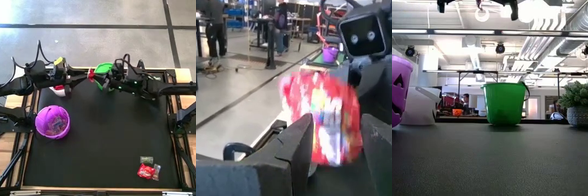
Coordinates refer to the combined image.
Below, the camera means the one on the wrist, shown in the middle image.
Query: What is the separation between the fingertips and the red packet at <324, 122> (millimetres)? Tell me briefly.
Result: From the end effector fingertips to the red packet at <324, 122> it is 26 mm.
